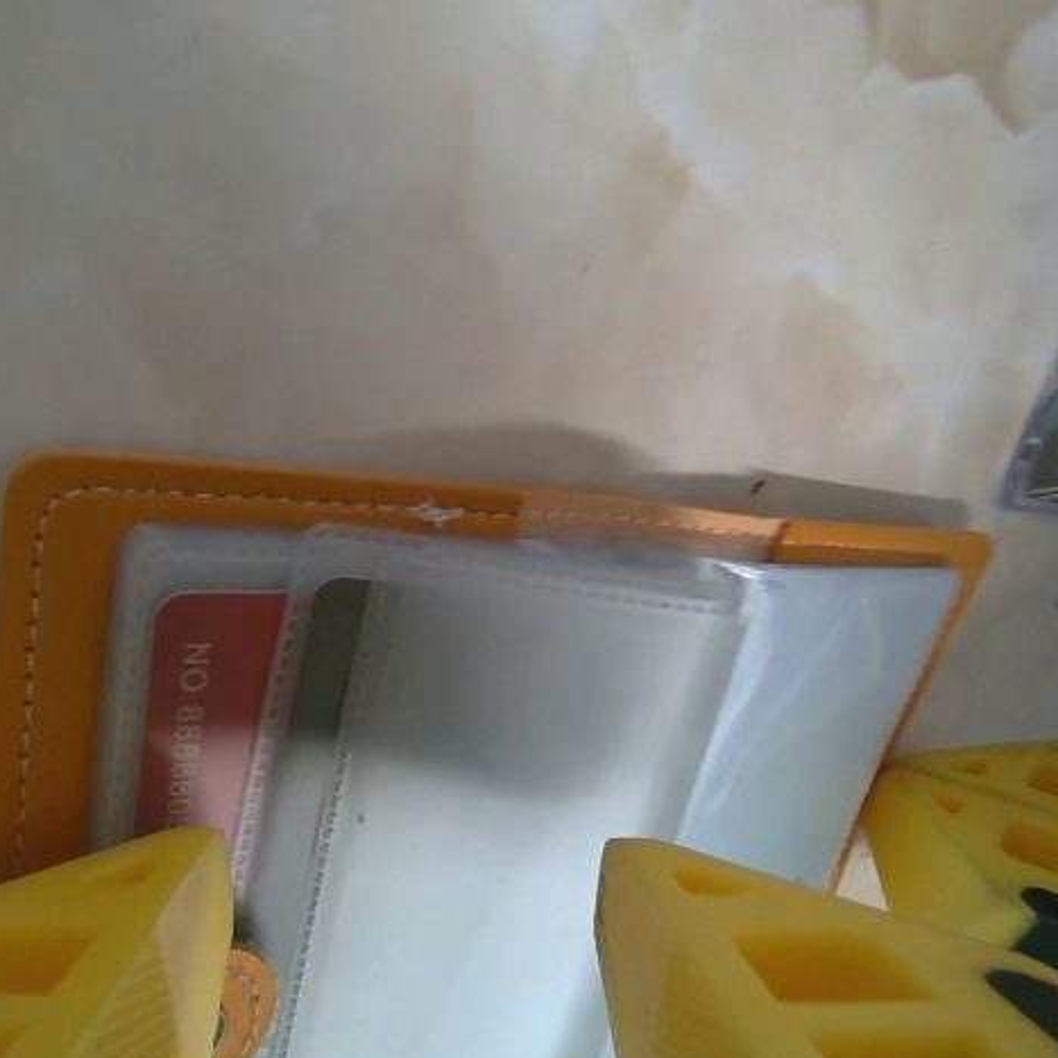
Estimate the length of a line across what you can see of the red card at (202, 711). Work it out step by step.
True size ≈ 1.1 cm
Edges: (148, 706), (258, 717)
Size in the image = √((258 − 148)² + (717 − 706)²) = 111 px
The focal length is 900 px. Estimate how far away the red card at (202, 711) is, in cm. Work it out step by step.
Distance from the camera = focal length × true size ÷ size in the image = 900 × 1.1 ÷ 111 = 8.9 cm
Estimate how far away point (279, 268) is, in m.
0.090
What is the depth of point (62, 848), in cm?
9.5
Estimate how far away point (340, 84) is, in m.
0.087
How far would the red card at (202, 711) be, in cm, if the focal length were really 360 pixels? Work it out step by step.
Distance from the camera = focal length × true size ÷ size in the image = 360 × 1.1 ÷ 111 = 3.6 cm
